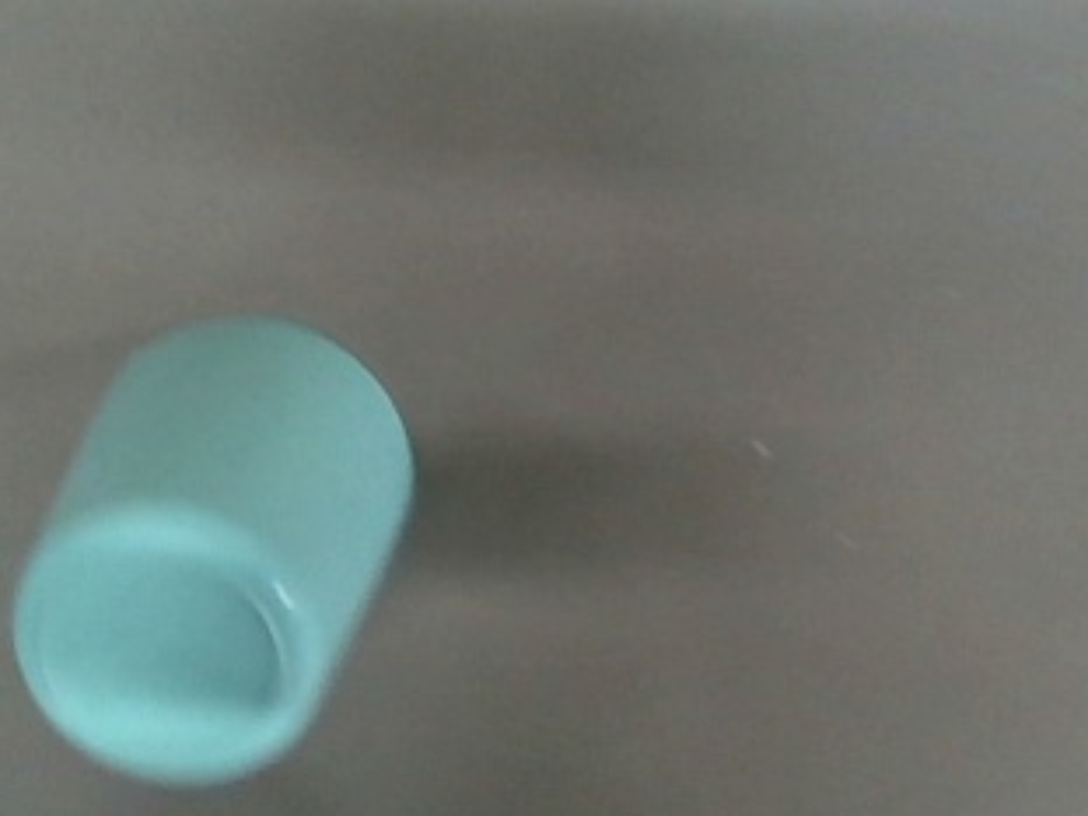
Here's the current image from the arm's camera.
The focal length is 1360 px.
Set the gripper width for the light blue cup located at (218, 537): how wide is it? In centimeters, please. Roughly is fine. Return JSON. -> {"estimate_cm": 6}
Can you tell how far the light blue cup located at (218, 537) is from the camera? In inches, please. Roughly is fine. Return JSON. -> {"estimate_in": 9}
